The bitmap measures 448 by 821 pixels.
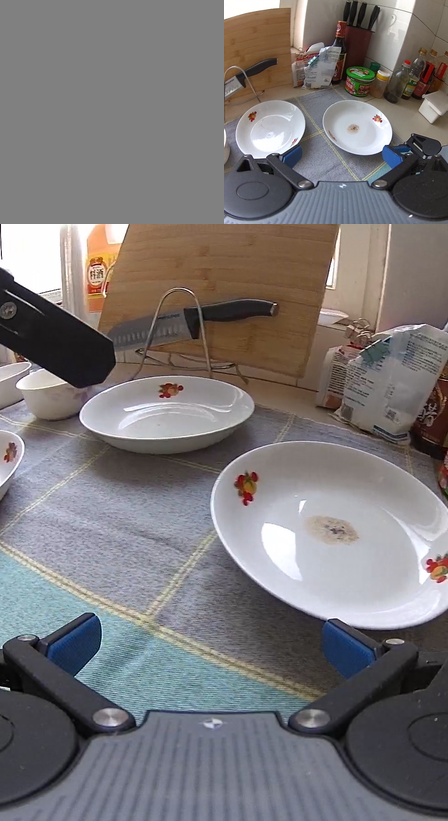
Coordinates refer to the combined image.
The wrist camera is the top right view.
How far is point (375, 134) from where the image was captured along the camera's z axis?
328mm

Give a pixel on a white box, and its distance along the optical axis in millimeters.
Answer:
[433,107], 375 millimeters

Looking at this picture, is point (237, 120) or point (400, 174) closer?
point (400, 174)

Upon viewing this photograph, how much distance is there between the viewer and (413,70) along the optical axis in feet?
1.392

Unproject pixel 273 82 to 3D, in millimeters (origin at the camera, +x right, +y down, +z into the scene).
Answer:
(-185, -89, 342)

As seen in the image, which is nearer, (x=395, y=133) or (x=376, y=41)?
(x=395, y=133)

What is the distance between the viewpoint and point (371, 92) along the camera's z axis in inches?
18.64

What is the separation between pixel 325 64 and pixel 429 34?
55.1cm

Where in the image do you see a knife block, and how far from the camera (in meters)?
(358, 46), 0.441 meters

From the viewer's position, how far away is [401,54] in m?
0.394

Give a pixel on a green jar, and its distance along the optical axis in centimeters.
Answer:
(359, 82), 41.7 centimeters

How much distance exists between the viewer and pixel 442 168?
6.1cm

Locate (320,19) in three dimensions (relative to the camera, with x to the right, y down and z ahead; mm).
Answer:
(-64, -350, 391)

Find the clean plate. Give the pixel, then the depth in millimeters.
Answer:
[269, 129], 293 millimeters

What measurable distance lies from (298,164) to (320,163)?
0.047m

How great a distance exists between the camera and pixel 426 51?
1.186 feet

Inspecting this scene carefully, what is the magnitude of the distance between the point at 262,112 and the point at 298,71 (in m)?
0.192

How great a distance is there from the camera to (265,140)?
26.8 centimetres

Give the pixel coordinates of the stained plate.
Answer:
(358, 127)

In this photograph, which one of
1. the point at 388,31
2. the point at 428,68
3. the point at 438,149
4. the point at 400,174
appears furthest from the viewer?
the point at 428,68

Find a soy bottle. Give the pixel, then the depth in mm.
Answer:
(339, 42), 396 mm

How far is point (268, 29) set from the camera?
0.901ft

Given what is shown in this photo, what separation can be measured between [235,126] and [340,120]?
31.0 centimetres
